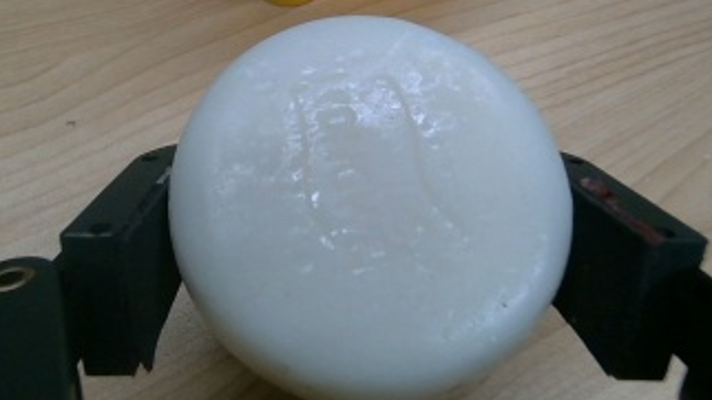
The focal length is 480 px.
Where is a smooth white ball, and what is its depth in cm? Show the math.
Position in the image: (370, 197)
Endpoints: (226, 71), (508, 353)
Apparent size = √((508 - 226)² + (353 - 71)²) = 399 px
Physical size ≈ 5.5 cm
Distance from the camera = focal length · physical size / apparent size = 480 · 5.5 / 399 = 6.6 cm
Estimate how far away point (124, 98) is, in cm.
15.5
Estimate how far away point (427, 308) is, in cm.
6.0
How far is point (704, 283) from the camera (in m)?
0.064
